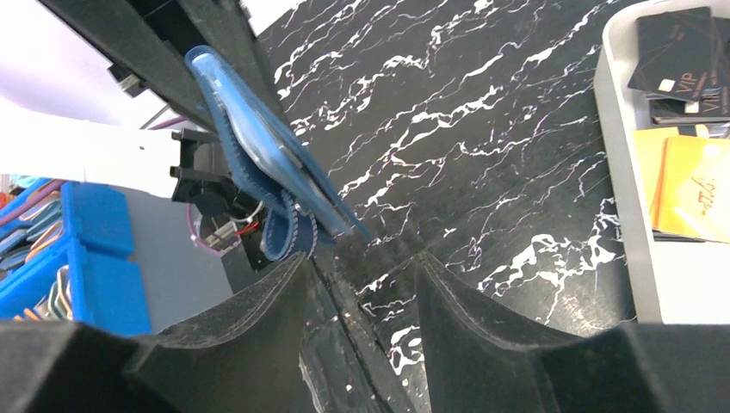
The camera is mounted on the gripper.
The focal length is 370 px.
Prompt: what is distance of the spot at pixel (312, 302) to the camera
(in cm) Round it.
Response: 47 cm.

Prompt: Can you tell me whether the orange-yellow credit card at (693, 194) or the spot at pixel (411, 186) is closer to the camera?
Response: The orange-yellow credit card at (693, 194).

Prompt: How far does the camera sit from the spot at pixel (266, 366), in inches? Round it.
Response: 3 in.

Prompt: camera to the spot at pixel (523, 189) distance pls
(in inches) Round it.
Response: 16 in.

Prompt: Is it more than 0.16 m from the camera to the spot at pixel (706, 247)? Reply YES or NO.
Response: YES.

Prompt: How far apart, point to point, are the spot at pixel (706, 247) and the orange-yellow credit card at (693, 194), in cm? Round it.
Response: 7 cm.

